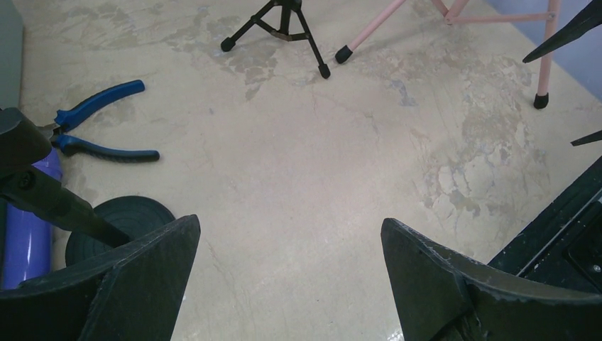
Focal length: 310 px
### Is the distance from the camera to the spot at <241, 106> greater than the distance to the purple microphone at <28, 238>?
yes

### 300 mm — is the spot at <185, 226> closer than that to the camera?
yes

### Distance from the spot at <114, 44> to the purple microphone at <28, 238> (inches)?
12

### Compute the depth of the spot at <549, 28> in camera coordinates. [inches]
18

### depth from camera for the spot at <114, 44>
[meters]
0.44

